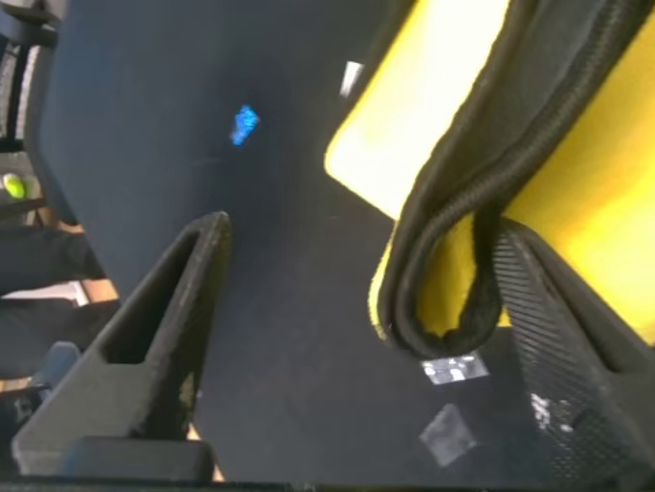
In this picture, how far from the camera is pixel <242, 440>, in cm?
31.0 cm

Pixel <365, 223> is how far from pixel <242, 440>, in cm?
18.4 cm

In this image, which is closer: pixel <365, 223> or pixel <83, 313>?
Pixel <365, 223>

